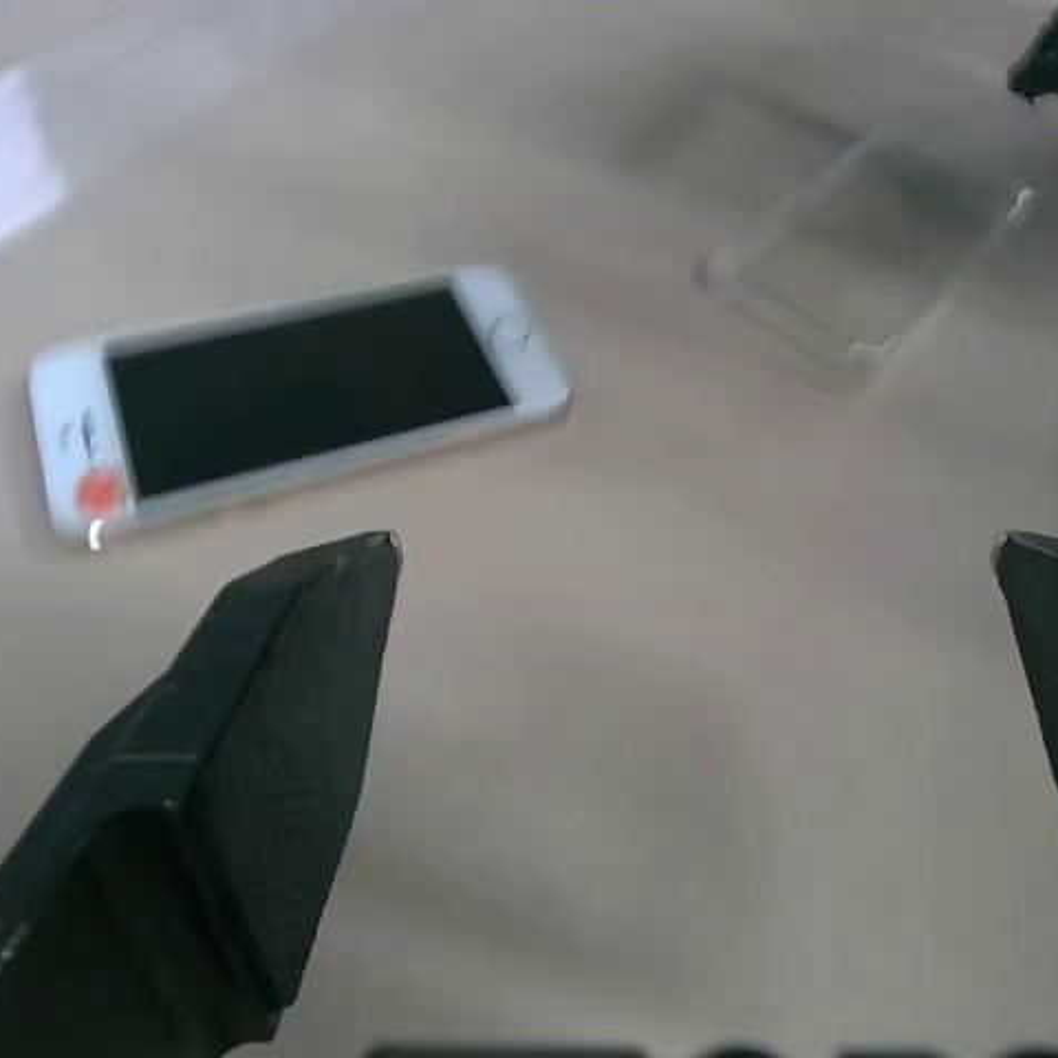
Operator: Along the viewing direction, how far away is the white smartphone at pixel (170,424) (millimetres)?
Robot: Close to 193 millimetres.
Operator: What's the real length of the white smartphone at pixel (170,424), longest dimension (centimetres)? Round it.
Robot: Probably 12 centimetres.
